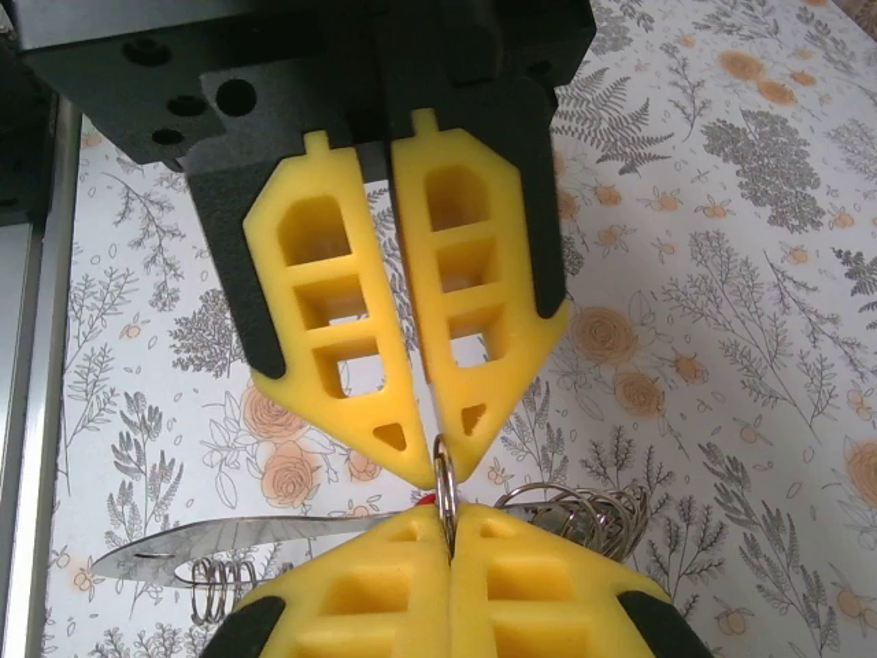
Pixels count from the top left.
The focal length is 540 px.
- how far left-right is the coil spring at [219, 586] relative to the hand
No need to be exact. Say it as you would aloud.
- left one hundred four millimetres
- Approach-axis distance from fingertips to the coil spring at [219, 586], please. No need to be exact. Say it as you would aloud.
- one hundred four millimetres
